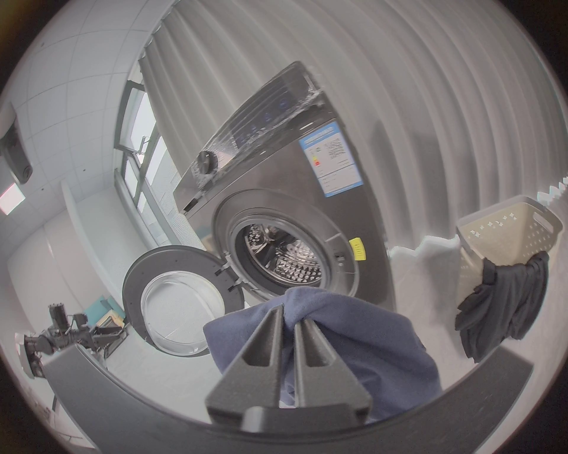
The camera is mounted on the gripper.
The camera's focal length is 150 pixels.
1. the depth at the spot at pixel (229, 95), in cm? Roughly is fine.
71 cm
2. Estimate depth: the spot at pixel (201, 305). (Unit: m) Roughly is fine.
0.48 m
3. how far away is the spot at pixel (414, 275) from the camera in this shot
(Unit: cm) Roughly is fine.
63 cm
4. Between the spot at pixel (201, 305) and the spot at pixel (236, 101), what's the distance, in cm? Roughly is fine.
105 cm
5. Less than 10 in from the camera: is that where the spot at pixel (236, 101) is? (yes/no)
No
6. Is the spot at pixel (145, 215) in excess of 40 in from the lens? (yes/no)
Yes
